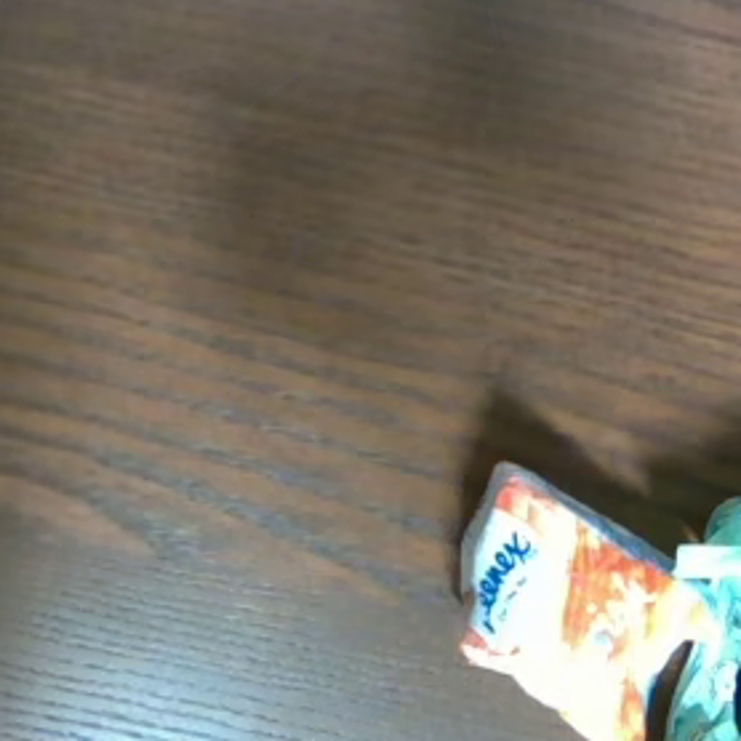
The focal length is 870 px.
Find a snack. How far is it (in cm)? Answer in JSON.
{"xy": [585, 614], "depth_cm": 21.6}
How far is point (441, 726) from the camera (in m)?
0.252
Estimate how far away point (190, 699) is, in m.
0.252
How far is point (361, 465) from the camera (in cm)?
25.9
